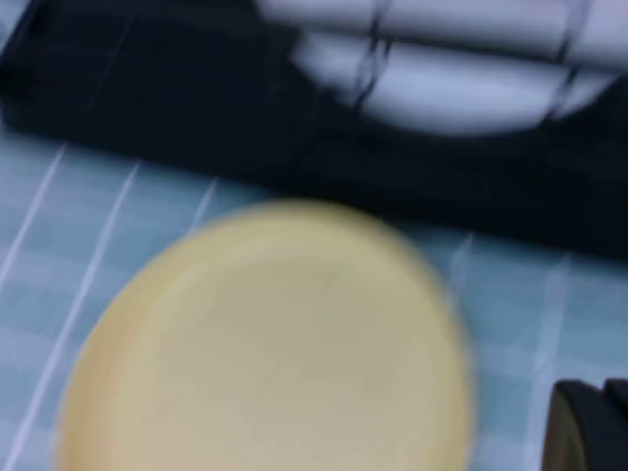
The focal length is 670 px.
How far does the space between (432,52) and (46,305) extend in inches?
9.48

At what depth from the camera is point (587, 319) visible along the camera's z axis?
32.1 centimetres

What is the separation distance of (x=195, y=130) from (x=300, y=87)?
0.206ft

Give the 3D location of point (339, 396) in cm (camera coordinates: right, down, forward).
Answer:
(1.2, 7.7, 32.1)

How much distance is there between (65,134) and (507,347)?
0.267 m

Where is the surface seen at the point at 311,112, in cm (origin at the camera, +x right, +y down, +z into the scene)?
(-0.1, -6.7, 36.9)

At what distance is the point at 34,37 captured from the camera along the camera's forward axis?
41.0cm

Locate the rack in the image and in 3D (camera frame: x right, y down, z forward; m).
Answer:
[140,90], at (-0.099, -0.083, 0.389)

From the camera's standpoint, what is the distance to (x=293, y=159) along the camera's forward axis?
0.364 m

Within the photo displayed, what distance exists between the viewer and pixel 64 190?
38.3 cm

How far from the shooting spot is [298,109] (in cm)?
37.1

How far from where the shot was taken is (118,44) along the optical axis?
1.318 ft

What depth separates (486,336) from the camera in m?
0.324

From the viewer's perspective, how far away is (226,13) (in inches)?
15.64

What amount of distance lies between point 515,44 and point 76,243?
252mm
